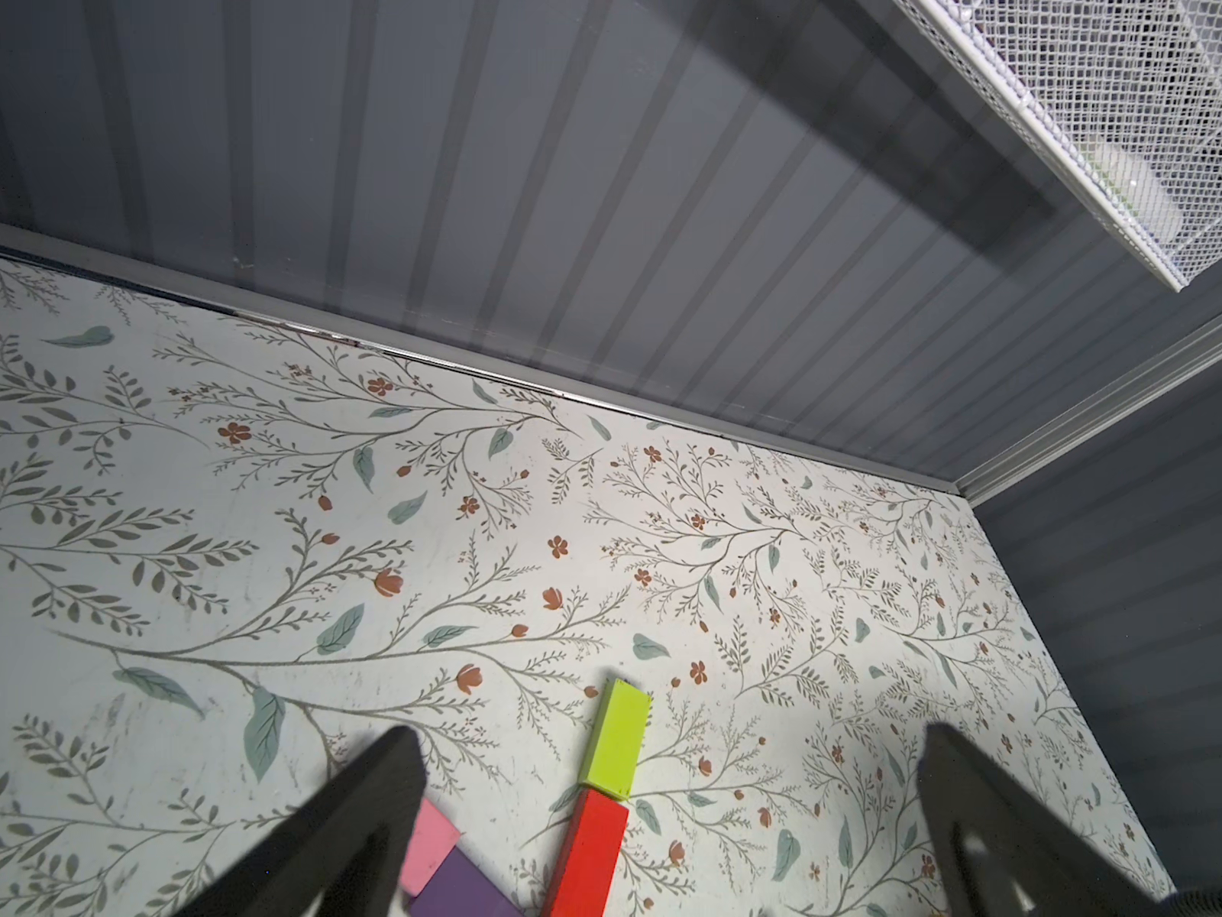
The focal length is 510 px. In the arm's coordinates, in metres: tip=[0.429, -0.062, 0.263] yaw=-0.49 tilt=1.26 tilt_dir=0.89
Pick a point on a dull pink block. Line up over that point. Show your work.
Dull pink block: pixel (435, 835)
Going straight down, the gripper lands at: (412, 880)
Gap right in the image ≈ 0.004 m
Gap up in the image ≈ 0.016 m
Image right, in the arm's axes = (cos(yaw), sin(yaw)) = (cos(-0.49), sin(-0.49)) = (0.882, -0.471)
Image up, in the arm's axes = (-sin(yaw), cos(yaw)) = (0.471, 0.882)
Move = gap right × image right + gap up × image up = 0.004 × (0.882, -0.471) + 0.016 × (0.471, 0.882) = (0.011, 0.012) m
Target = tip + move = (0.429, -0.062) + (0.011, 0.012) = (0.440, -0.050) m
Distance to move = √(0.011² + 0.012²) = 0.016 m
Lined up to begin with (within 0.02 m)? 0.016 < 0.02, so yes
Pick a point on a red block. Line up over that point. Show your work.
Red block: pixel (599, 819)
Going straight down, the gripper lands at: (412, 880)
Gap right in the image ≈ 0.091 m
Gap up in the image ≈ 0.029 m
Image right, in the arm's axes = (cos(yaw), sin(yaw)) = (cos(-0.49), sin(-0.49)) = (0.882, -0.471)
Image up, in the arm's axes = (-sin(yaw), cos(yaw)) = (0.471, 0.882)
Move = gap right × image right + gap up × image up = 0.091 × (0.882, -0.471) + 0.029 × (0.471, 0.882) = (0.094, -0.017) m
Target = tip + move = (0.429, -0.062) + (0.094, -0.017) = (0.523, -0.079) m
Distance to move = √(0.094² + (-0.017)²) = 0.096 m
Lined up to begin with (within 0.02 m)? 0.096 ≥ 0.02, so no
